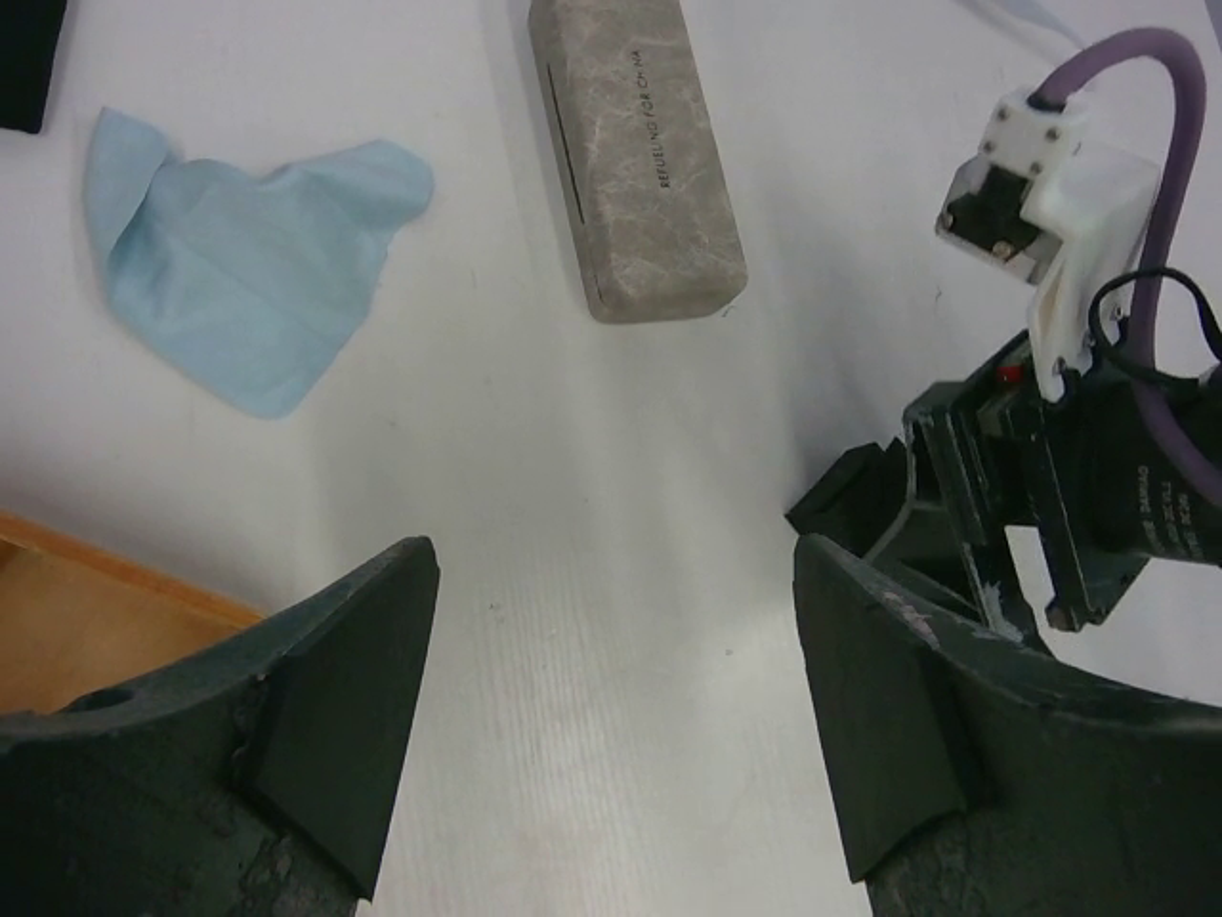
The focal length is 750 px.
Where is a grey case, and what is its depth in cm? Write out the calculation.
Position in the image: (652, 218)
Edge pixels: (562, 170), (714, 137)
Span in the image = √((714 − 562)² + (170 − 137)²) = 156 px
Actual span ≈ 7.0 cm
Distance = focal length × actual span ÷ span in the image = 750 × 7.0 ÷ 156 = 33.7 cm
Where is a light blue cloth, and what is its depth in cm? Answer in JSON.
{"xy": [243, 276], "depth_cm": 27.2}
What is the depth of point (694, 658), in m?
0.317
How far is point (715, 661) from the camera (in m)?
0.320
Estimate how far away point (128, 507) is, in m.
0.252
